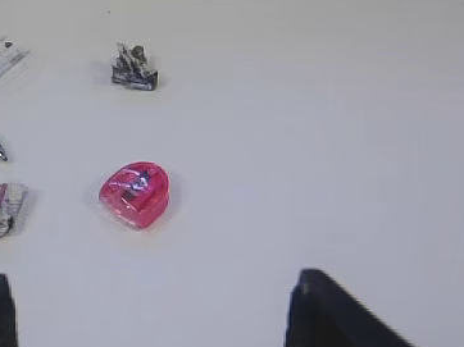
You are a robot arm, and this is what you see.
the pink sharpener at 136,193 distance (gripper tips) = 26.0 centimeters
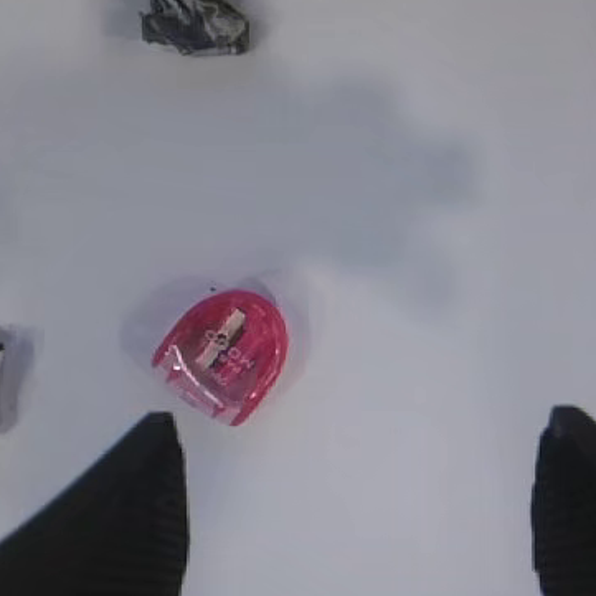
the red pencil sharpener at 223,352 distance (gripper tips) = 14.3 centimeters
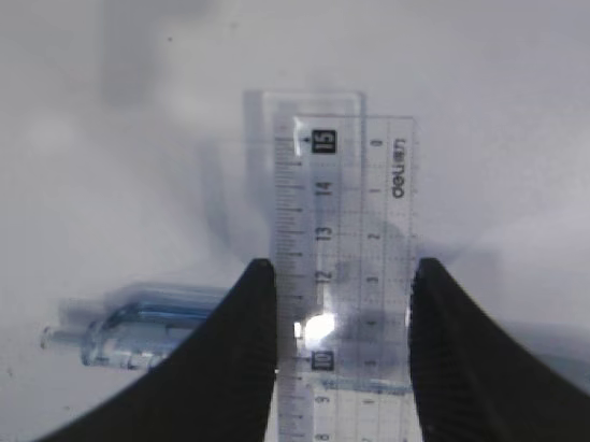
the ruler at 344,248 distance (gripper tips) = 0.7 centimeters
